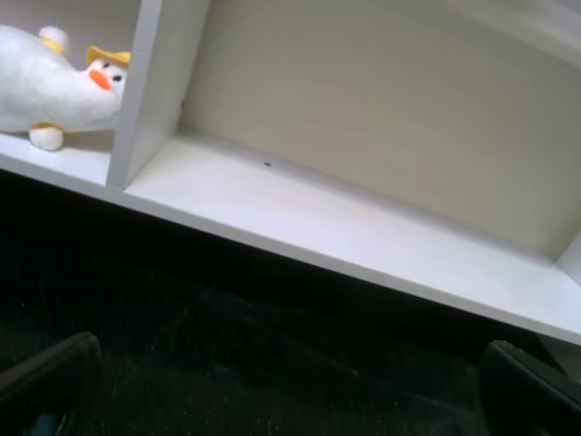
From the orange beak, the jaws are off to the right as seen in the photo.
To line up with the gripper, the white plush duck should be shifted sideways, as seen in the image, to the right.
